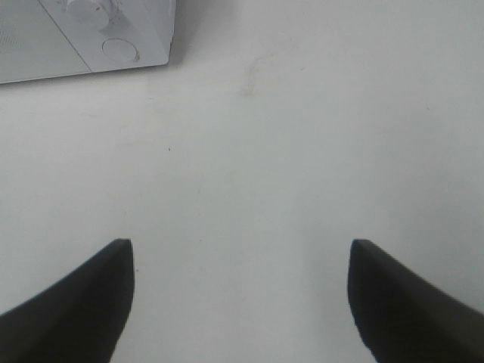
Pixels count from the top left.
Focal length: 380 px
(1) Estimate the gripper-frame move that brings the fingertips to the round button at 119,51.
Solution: 12.5 cm to the left, 4.2 cm up and 33.1 cm forward to get there.
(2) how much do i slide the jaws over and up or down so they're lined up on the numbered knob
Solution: Shift it 12.9 cm to the left and 7.9 cm up.
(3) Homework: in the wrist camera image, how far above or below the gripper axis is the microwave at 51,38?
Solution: 5.6 cm up in the tool frame.
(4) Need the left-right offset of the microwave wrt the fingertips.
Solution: Maybe 19.1 cm to the left.
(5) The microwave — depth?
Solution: 39.5 cm or so.
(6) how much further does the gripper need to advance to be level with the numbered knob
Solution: Something like 27.4 cm.
